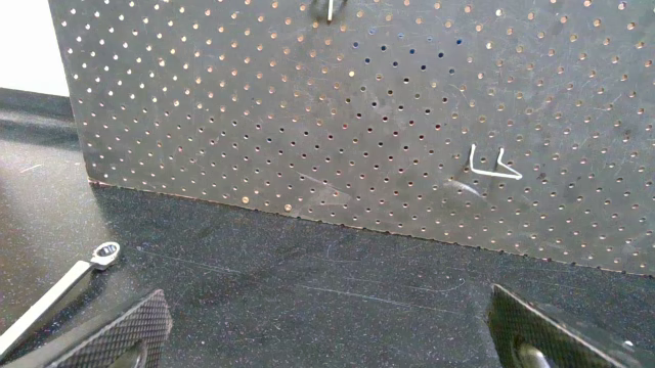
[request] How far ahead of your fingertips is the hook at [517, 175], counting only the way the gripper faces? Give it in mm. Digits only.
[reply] 241
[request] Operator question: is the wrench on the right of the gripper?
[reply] no
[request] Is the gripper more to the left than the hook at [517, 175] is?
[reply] yes
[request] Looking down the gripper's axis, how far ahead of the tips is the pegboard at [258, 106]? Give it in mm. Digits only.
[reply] 267
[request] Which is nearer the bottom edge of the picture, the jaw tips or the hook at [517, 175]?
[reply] the jaw tips
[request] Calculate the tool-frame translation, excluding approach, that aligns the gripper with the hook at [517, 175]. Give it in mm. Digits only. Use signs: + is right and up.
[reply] 181, -64
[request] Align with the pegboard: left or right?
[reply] left
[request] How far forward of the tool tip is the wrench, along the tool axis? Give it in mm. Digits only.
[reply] 166
